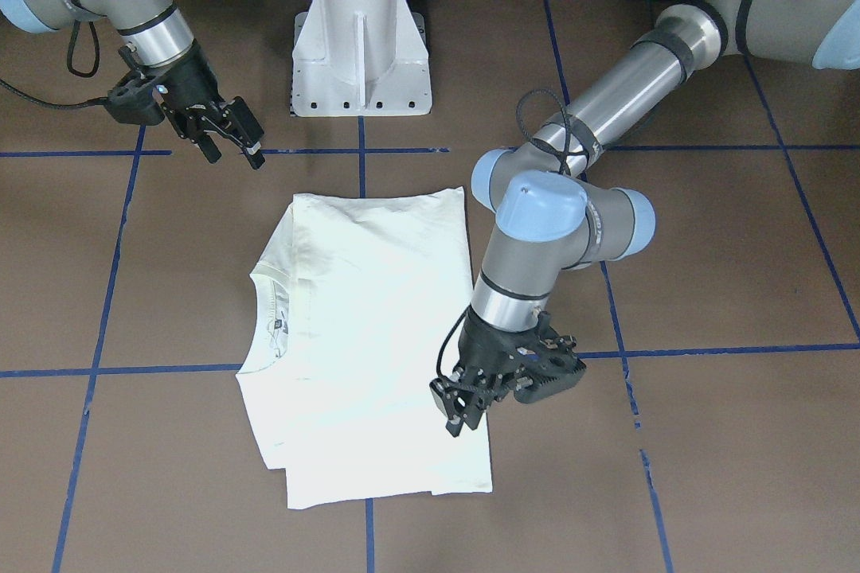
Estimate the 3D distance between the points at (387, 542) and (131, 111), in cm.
62.4
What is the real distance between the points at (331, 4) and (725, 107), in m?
0.779
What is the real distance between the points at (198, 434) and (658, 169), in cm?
90.5
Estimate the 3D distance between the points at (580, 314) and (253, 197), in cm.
58.3
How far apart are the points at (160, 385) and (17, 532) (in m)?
0.247
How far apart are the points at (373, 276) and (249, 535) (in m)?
0.412
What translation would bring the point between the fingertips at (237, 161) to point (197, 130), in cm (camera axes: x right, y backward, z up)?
-4.7, 3.2, 3.7
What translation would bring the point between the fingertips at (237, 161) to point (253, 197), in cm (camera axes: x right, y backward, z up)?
-1.7, -14.8, -2.7
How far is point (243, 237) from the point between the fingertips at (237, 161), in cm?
15.5
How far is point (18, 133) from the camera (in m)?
0.978
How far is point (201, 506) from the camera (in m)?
0.744
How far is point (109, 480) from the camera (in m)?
0.751
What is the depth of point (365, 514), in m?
0.744
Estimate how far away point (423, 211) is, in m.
0.930
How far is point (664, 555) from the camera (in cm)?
73.7
